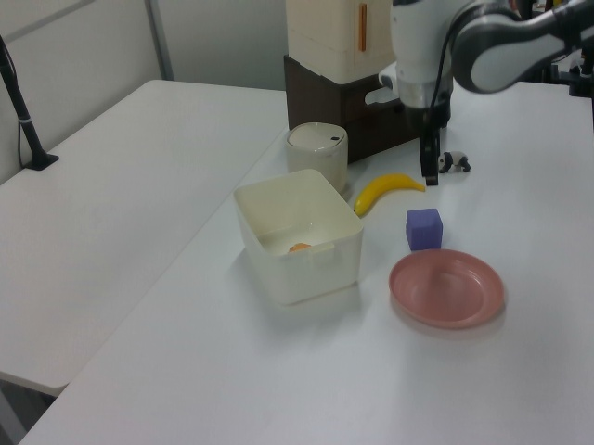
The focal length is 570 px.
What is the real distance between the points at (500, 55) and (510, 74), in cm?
3.5
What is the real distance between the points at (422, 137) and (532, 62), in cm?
23.7
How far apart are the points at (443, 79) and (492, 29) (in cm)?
13.9
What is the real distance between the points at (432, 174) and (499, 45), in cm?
27.5
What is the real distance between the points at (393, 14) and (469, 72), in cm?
14.6
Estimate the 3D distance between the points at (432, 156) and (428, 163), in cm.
1.7
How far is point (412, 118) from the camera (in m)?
0.943
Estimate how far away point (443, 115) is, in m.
0.933
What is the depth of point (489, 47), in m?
0.743
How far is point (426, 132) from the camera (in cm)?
95.0
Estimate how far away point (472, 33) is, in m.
0.760
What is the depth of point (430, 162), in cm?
95.4
